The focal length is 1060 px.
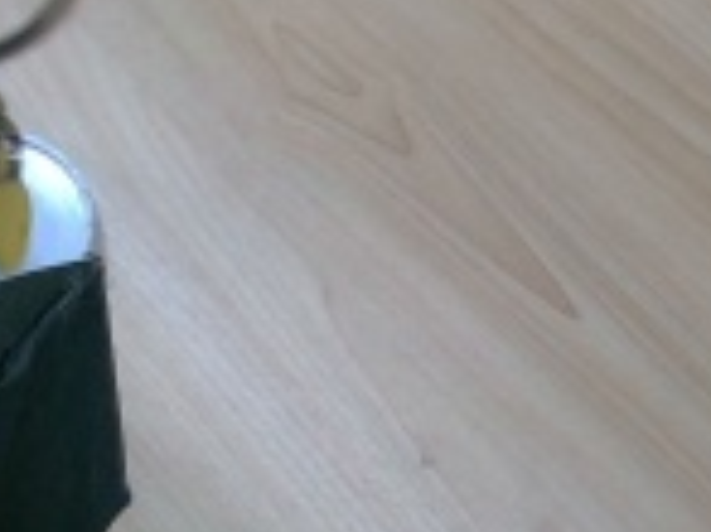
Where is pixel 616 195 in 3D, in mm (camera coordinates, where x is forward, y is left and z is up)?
(326, -83, 22)

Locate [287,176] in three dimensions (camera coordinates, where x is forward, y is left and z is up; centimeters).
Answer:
(32.0, 1.9, 2.7)

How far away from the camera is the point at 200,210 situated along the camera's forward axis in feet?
1.03

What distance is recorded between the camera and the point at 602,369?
0.30 metres

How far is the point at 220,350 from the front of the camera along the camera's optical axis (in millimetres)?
299

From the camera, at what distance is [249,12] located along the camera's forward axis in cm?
33.9

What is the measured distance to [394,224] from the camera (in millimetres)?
316

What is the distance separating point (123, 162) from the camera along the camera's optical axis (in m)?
0.32

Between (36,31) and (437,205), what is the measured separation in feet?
0.42

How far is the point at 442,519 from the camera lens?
0.29 meters

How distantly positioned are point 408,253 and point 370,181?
2.6 centimetres

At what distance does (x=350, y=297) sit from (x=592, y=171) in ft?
0.29

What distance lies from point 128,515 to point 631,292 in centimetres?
15.6

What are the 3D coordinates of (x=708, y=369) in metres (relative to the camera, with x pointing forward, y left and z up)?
(0.308, -0.107, -0.031)

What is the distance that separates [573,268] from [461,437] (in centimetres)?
6.3

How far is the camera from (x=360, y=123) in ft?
1.07

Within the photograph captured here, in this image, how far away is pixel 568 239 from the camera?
1.048 ft
